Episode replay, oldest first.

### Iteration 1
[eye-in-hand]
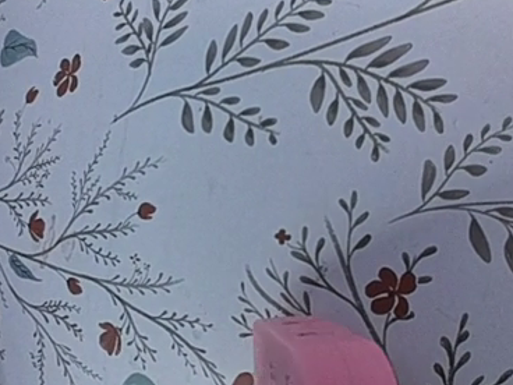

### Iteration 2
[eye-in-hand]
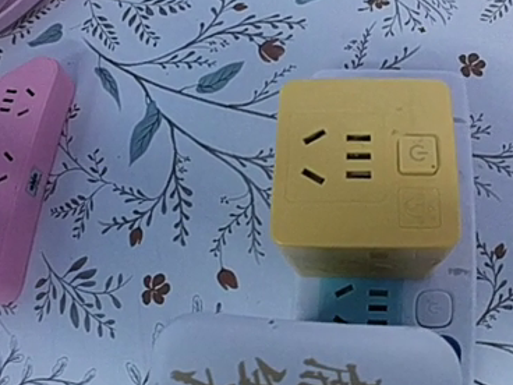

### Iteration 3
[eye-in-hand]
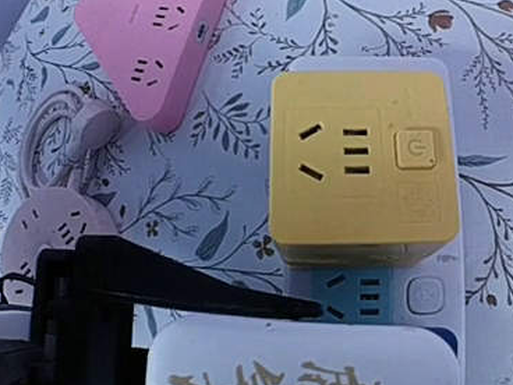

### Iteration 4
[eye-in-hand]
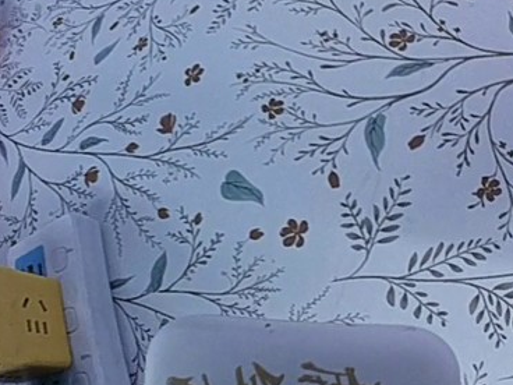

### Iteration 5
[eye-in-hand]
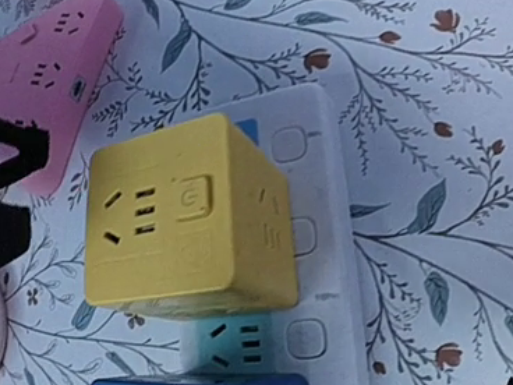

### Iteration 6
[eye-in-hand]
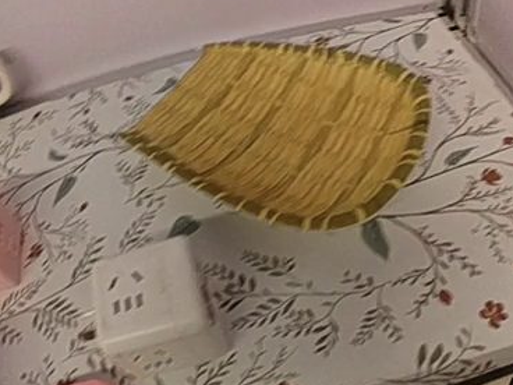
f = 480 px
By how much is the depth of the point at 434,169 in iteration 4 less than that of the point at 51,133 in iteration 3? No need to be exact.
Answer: 162 mm
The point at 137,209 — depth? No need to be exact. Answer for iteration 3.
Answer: ~330 mm
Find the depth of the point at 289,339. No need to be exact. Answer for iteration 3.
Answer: ~79 mm
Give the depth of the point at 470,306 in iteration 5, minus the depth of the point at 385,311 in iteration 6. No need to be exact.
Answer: -76 mm
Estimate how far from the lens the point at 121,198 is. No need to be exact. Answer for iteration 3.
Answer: ~340 mm
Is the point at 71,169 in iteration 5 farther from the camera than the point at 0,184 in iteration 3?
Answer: No
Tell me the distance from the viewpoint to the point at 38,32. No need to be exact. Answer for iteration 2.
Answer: ~321 mm
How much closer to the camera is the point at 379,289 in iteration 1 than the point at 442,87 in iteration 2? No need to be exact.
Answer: 33 mm
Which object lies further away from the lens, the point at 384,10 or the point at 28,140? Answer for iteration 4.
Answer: The point at 28,140
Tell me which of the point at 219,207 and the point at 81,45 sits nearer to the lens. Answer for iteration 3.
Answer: The point at 219,207
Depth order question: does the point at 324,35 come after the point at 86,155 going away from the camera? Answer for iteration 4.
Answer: No
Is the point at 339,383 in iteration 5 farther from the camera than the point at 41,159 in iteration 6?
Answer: No
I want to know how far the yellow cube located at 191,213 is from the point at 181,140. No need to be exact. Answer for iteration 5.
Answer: ~28 mm
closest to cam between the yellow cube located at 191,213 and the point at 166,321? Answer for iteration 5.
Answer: The yellow cube located at 191,213
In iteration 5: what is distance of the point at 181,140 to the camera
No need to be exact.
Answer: ~157 mm
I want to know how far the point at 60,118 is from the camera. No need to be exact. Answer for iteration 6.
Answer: ~429 mm
